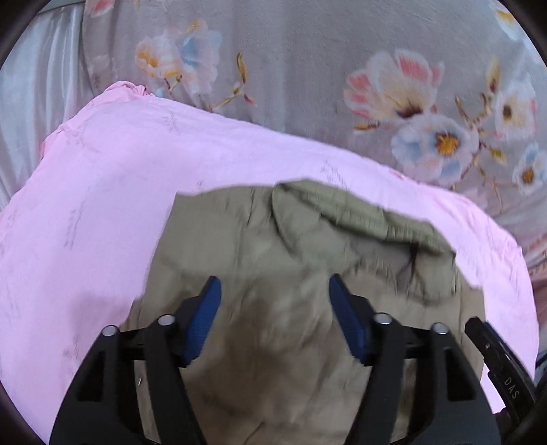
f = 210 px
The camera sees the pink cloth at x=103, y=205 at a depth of 9.0 inches.
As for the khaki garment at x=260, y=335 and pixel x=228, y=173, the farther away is pixel x=228, y=173.
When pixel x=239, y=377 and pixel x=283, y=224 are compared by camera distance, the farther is pixel x=283, y=224.
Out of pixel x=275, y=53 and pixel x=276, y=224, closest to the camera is pixel x=276, y=224.
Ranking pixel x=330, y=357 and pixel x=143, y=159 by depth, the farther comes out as pixel x=143, y=159.
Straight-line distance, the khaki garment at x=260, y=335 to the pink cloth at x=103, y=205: 10.7 inches.
